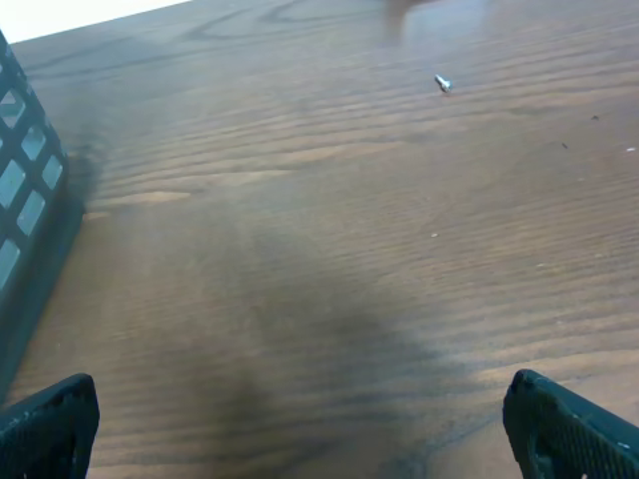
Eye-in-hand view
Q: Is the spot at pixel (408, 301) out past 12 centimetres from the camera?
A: Yep.
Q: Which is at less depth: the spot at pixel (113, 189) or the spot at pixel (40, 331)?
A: The spot at pixel (40, 331).
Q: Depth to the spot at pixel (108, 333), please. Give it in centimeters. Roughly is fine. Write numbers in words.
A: Twenty-four centimetres.
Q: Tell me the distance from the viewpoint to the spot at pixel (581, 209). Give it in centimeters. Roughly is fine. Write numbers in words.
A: Twenty-six centimetres.
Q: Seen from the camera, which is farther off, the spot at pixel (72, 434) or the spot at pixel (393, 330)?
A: The spot at pixel (393, 330).
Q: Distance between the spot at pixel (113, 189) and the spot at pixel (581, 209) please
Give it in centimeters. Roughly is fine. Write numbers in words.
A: Thirty-one centimetres.
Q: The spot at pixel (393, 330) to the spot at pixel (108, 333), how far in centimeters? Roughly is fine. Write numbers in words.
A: Sixteen centimetres.
